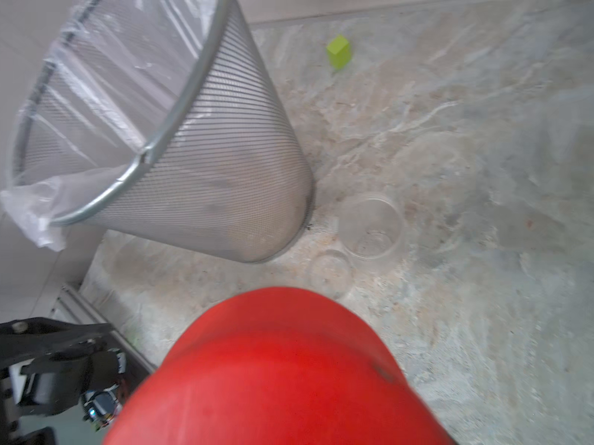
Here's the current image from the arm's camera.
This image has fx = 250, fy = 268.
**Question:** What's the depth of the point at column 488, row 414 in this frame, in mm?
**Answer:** 273 mm.

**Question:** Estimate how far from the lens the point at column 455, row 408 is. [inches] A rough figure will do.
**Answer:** 11 in.

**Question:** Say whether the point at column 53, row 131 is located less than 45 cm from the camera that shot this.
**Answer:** Yes.

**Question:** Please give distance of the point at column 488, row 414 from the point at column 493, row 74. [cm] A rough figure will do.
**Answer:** 40 cm.

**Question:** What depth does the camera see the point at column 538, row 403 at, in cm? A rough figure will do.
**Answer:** 26 cm.

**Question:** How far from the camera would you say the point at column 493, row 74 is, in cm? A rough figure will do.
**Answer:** 38 cm.

